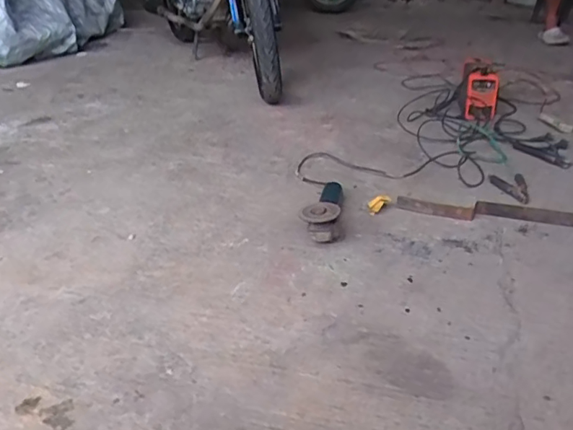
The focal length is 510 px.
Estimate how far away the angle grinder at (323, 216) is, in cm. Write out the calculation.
Opposite edges: (326, 182), (326, 243)
Physical span ≈ 15.1 cm
Span in pixels = 243 - 182 = 61 px
Depth = focal length × physical span / span in pixels = 510 × 15.1 / 61 = 126.2 cm
